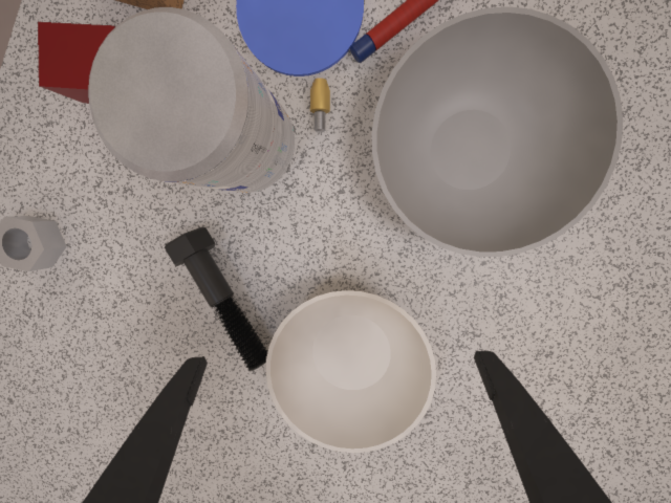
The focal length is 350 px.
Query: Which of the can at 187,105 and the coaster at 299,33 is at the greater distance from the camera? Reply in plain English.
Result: The farther one is the coaster.
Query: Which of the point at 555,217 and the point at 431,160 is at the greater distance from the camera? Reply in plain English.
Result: The farther one is the point at 431,160.
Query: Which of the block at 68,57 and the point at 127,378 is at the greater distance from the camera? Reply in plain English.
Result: The farther one is the point at 127,378.
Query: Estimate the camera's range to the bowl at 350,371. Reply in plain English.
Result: Depth: 26.9 centimetres.
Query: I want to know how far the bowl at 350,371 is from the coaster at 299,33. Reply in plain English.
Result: I get 24.9 centimetres.
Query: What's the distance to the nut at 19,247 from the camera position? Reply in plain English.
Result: It's about 27.6 centimetres away.
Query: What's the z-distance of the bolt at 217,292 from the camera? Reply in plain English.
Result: Estimated at 24.9 centimetres.
